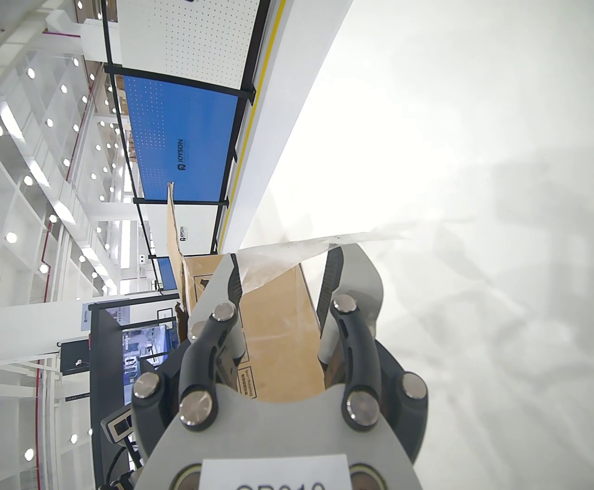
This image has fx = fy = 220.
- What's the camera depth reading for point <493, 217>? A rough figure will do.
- around 122 mm
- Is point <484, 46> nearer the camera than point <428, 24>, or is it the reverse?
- point <484, 46>
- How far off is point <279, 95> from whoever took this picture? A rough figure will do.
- around 1339 mm
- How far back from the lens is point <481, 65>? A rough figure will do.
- around 115 mm
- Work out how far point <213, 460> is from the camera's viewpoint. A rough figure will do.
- around 49 mm
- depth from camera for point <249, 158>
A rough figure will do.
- around 1808 mm
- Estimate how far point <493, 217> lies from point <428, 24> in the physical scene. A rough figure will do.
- around 139 mm
